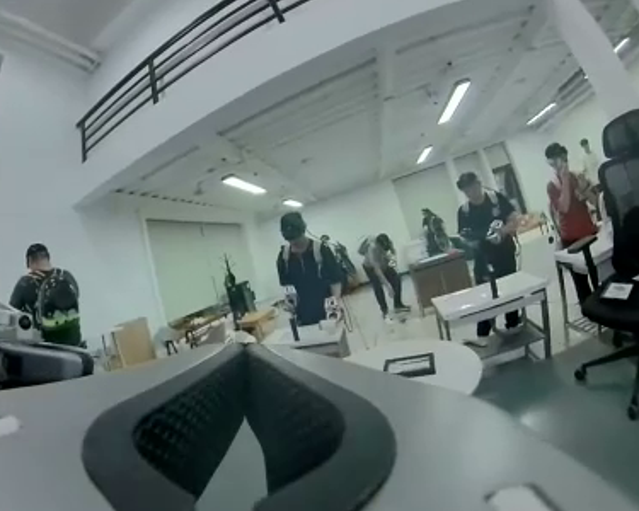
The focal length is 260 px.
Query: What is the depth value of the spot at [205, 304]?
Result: The depth is 471.5 cm.
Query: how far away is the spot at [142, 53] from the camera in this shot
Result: I'd say 213.8 cm.
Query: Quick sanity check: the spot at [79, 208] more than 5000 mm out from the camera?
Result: no
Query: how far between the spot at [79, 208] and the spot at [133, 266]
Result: Somewhere around 118.5 cm.
